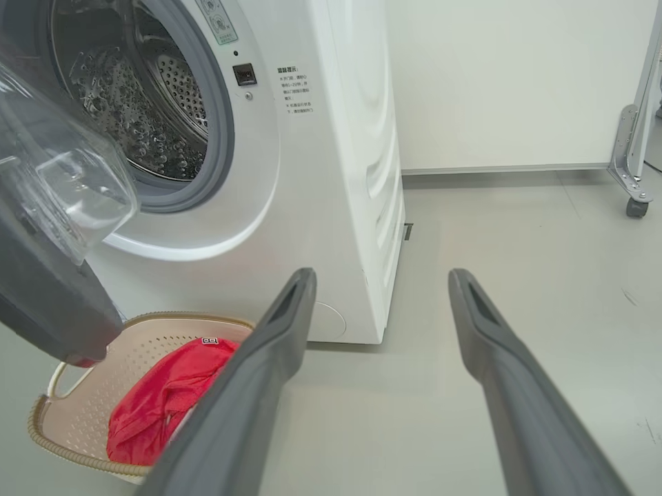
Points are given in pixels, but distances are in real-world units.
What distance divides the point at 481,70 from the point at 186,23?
27.10 inches

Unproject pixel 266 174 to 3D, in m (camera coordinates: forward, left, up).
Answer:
(0.424, 0.078, 0.089)

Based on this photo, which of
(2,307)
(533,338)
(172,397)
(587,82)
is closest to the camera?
(2,307)

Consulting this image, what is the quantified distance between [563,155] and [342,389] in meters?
0.815

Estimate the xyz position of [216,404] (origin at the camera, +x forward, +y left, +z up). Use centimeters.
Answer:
(6.4, 2.1, -2.8)

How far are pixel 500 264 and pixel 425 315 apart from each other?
0.710 feet

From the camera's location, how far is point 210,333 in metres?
0.547

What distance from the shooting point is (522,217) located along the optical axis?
2.668ft

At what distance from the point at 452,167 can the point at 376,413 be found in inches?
28.05

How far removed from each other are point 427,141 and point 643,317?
0.635 metres

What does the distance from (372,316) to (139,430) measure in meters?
0.342

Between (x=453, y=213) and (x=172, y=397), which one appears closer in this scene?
(x=172, y=397)

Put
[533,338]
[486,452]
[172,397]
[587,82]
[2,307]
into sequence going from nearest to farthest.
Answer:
1. [2,307]
2. [486,452]
3. [172,397]
4. [533,338]
5. [587,82]

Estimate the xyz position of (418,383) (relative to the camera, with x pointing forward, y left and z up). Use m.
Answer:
(0.513, -0.133, -0.209)

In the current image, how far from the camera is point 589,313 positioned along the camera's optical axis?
54.2cm

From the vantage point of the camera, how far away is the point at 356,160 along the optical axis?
419mm

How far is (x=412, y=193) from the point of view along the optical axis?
40.01 inches

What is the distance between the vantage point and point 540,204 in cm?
84.3

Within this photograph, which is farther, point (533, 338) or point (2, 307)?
point (533, 338)

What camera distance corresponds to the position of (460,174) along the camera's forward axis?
1059 mm

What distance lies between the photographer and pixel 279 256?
0.481 metres

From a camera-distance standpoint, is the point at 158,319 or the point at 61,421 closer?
the point at 61,421

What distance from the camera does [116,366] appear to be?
0.554 metres
